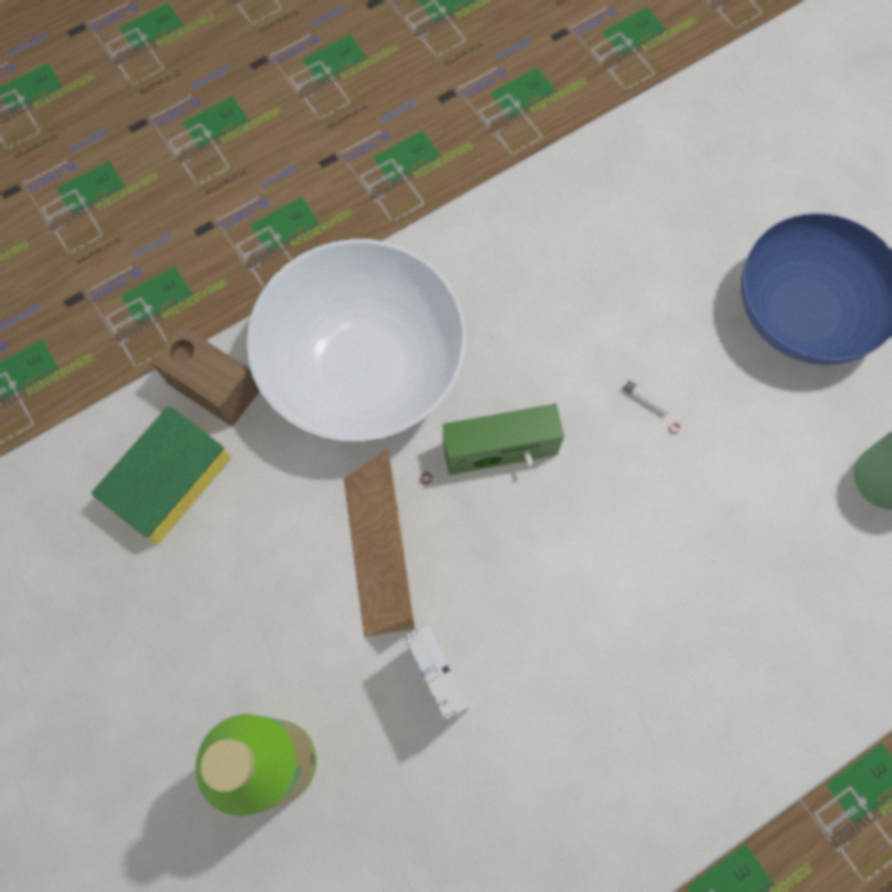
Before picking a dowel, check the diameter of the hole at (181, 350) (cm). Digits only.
2.1
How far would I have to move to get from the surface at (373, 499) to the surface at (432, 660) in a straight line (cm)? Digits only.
14.7
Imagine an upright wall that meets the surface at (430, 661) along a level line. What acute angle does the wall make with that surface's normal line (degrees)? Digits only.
0
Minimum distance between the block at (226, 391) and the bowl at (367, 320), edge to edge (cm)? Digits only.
0.6
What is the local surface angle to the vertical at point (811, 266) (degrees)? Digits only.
59
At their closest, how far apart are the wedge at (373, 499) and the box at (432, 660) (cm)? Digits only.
1.1
